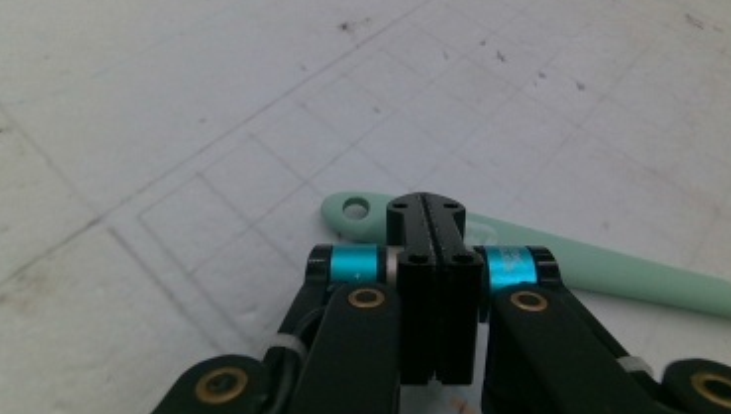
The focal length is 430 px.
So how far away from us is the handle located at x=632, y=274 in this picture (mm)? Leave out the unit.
107

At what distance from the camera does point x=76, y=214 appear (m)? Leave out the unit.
0.111

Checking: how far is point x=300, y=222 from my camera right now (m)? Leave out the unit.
0.113

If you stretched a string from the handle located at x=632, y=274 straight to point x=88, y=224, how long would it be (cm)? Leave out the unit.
13.9

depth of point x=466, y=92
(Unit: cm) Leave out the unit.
14.4

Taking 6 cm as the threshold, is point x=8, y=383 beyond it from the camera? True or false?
true

